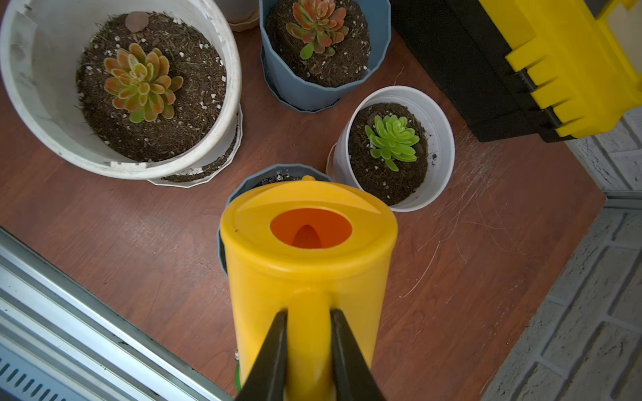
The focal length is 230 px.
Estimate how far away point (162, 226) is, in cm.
31.3
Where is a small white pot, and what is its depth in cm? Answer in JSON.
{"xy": [406, 96], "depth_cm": 26.2}
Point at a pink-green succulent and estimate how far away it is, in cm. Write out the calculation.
Pixel: (141, 85)
Edge pixels: (114, 107), (169, 64)
Size in the image = sqrt((169 - 114)^2 + (107 - 64)^2) = 70 px
Real size ≈ 6.2 cm
Depth = focal length * real size / size in the image = 230 * 6.2 / 70 = 20.4 cm
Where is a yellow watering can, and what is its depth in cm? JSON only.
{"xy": [333, 272], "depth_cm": 7.5}
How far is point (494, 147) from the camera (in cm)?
41.2
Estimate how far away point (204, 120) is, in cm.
23.5
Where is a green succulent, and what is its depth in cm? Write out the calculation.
Pixel: (395, 139)
Edge pixels: (371, 154), (411, 128)
Size in the image = sqrt((411 - 371)^2 + (154 - 128)^2) = 48 px
Real size ≈ 5.3 cm
Depth = focal length * real size / size in the image = 230 * 5.3 / 48 = 25.4 cm
